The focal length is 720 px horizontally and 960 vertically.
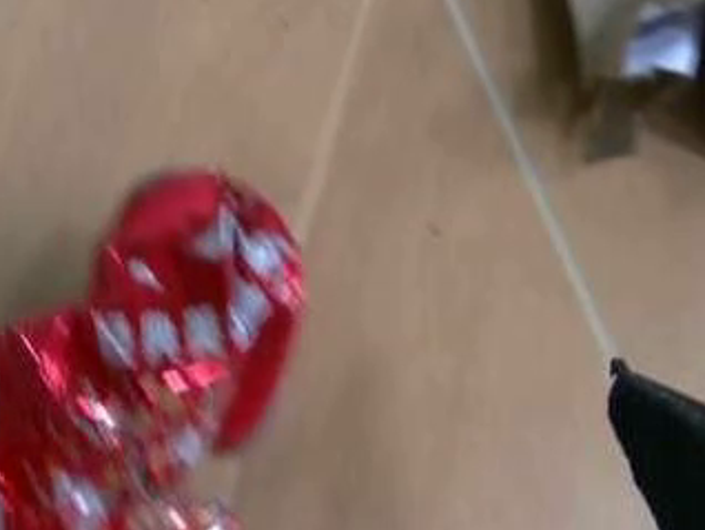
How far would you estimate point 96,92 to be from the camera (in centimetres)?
25.9

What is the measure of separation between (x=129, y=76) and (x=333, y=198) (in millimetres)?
83

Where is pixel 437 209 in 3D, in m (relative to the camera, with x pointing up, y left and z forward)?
(0.014, -0.029, 0.276)

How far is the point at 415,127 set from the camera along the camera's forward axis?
0.281m

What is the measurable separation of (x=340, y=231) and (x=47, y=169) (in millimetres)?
105

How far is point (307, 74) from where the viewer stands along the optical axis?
27.3 cm

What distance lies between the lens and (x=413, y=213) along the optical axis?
0.895 feet

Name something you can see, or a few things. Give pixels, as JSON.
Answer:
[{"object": "crushed red can", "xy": [120, 482]}]

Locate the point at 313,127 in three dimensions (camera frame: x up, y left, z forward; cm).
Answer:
(3.7, 1.5, 27.1)

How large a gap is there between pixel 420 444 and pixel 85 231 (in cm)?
13.0

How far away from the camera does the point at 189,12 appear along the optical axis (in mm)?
275

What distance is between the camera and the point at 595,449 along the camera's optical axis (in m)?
0.271

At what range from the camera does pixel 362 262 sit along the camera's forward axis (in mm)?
265

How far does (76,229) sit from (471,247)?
14.2cm

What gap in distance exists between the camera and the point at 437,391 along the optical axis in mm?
264
